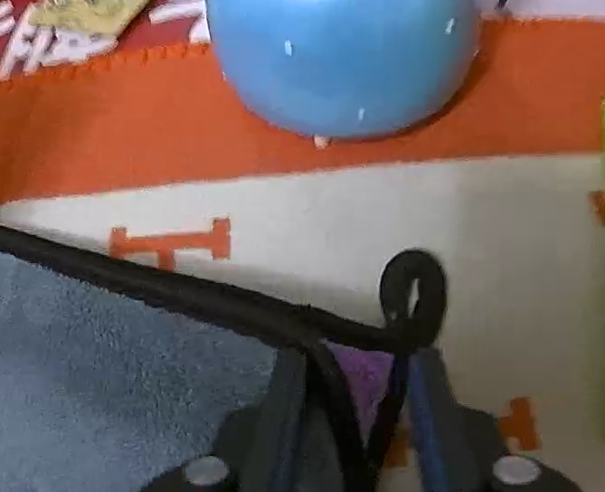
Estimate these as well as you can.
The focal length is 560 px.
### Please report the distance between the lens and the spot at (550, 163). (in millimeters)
Its depth is about 187 mm.

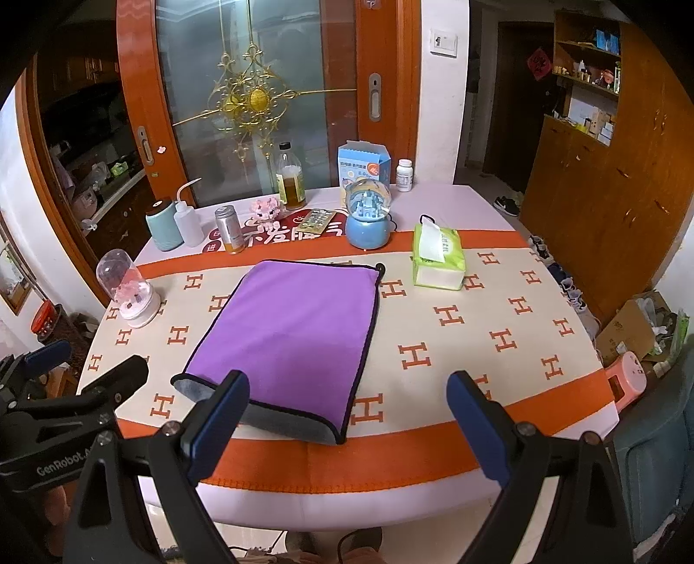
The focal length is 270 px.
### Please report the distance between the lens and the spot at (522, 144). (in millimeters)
Its depth is about 2111 mm.

